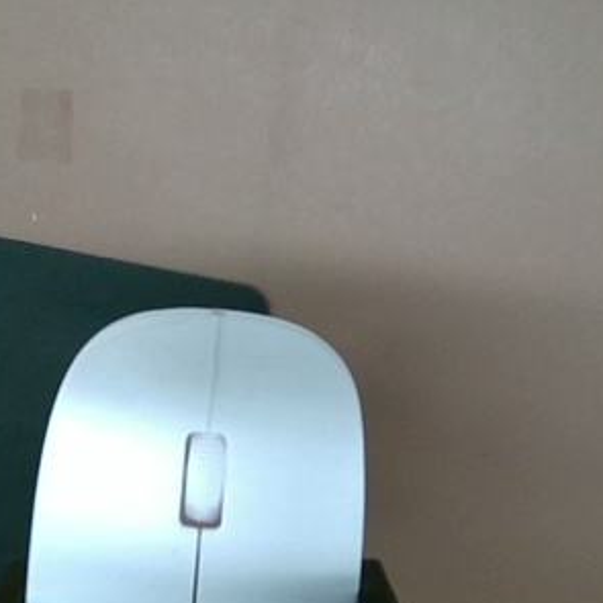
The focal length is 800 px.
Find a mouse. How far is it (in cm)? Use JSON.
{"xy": [199, 540], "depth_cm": 13.5}
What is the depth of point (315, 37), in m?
0.307
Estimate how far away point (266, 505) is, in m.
0.136
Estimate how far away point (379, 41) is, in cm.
30.5
